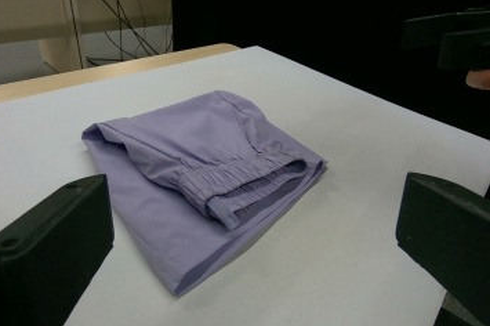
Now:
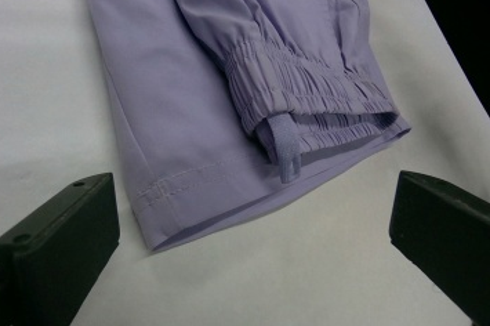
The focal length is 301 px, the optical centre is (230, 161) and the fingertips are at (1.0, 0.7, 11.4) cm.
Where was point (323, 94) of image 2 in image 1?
[237, 176]
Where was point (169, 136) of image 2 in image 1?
[162, 236]
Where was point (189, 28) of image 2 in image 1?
[157, 183]
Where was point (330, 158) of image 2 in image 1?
[273, 204]
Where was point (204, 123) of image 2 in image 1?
[180, 222]
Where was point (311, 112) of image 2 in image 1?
[232, 188]
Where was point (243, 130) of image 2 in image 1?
[204, 216]
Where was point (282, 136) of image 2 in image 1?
[216, 207]
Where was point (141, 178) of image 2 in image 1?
[156, 261]
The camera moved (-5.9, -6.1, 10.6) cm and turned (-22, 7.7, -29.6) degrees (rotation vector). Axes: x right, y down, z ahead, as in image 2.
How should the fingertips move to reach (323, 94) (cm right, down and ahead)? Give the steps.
Same point in image 1: (237, 176)
Lens distortion: small
With the camera's turn undone = (237, 176) rotated by (22, -7.7, 29.6) degrees = (219, 52)
Shift in x = 219 - 323 = -104 px
Pixels from centre = 219 - 230 = -11 px
Depth = (focal length * move right - pixels from centre * move ahead) / shift = (301 * (-5.9) - (-11) * 10.6) / (-104) = (-1775.9 - (-116.6)) / (-104) = -1659.3 / (-104) = 16.0 cm
Right of the camera = (x - centre x) * depth / focal length = (323 - 230) * 16.0 / 301 = 4.9 cm
Down from the camera = (y - centre y) * depth / focal length = (94 - 161) * 16.0 / 301 = -3.6 cm
From the fingertips = (right, down, depth) - fingertips = (4.9, -3.6, 16.0) - (1.0, 0.7, 11.4) = (3.9, -4.3, 4.6) cm
If I closed now, would that point be between the fingertips? no
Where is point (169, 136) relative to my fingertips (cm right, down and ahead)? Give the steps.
Same point in image 1: (162, 236)
Lens distortion: small
With the camera's turn undone = (162, 236) rotated by (22, -7.7, 29.6) degrees = (119, 68)
Shift in y = 68 - 136 = -68 px
Pixels from centre = 68 - 161 = -93 px
Depth = (focal length * move down - pixels from centre * move ahead) / shift = (301 * (-6.1) - (-93) * 10.6) / (-68) = (-1836.1 - (-985.8)) / (-68) = -850.3 / (-68) = 12.5 cm
Right of the camera = (x - centre x) * depth / focal length = (169 - 230) * 12.5 / 301 = -2.5 cm
Down from the camera = (y - centre y) * depth / focal length = (136 - 161) * 12.5 / 301 = -1.0 cm
From the fingertips = (right, down, depth) - fingertips = (-2.5, -1.0, 12.5) - (1.0, 0.7, 11.4) = (-3.5, -1.7, 1.1) cm
If I closed now, would that point be between the fingertips? no
